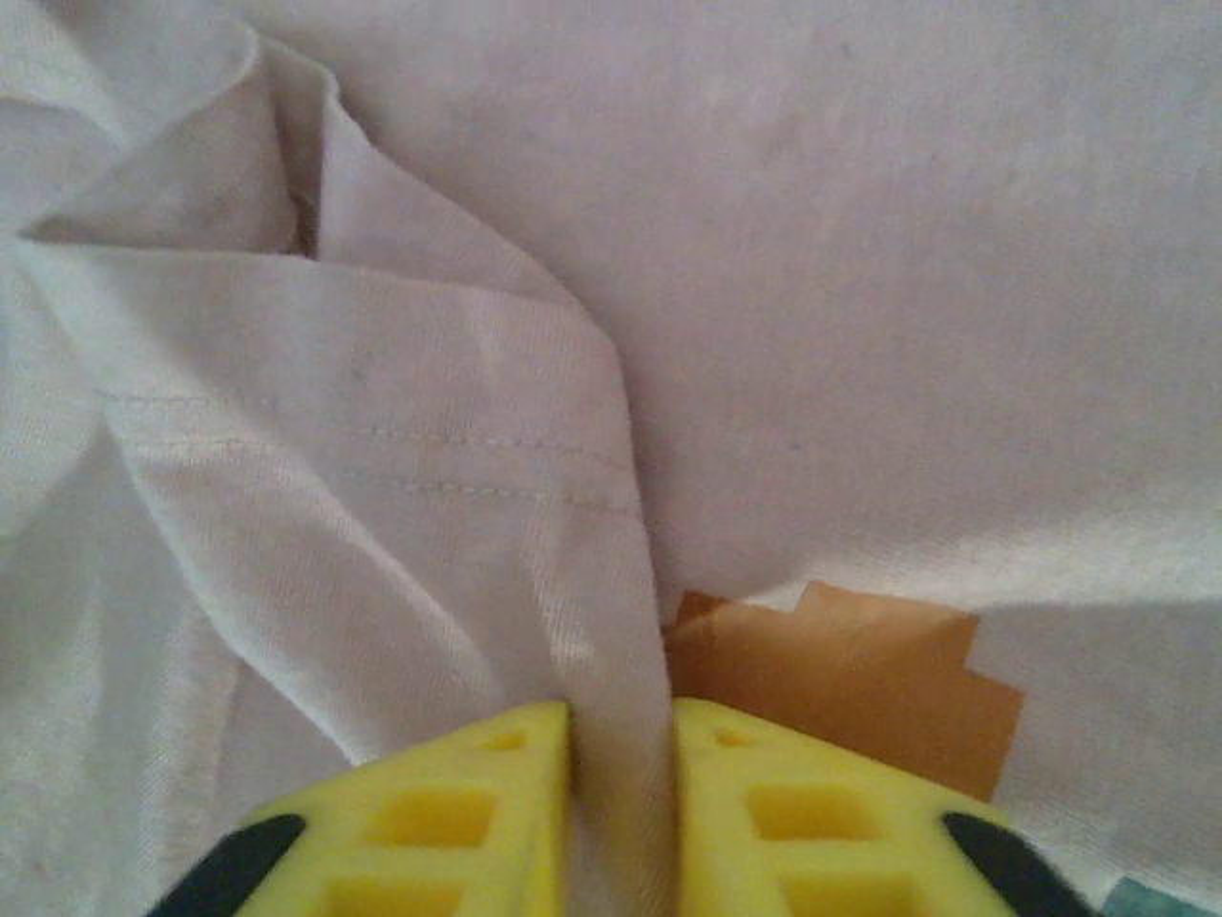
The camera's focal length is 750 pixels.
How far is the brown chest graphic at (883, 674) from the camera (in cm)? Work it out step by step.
Real size ~ 4.3 cm
Edges: (682, 605), (1018, 720)
Apparent size = sqrt((1018 - 682)**2 + (720 - 605)**2) = 355 px
Distance = focal length * real size / apparent size = 750 * 4.3 / 355 = 9.1 cm
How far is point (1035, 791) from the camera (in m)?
0.089
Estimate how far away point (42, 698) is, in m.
0.134
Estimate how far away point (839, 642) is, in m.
0.097
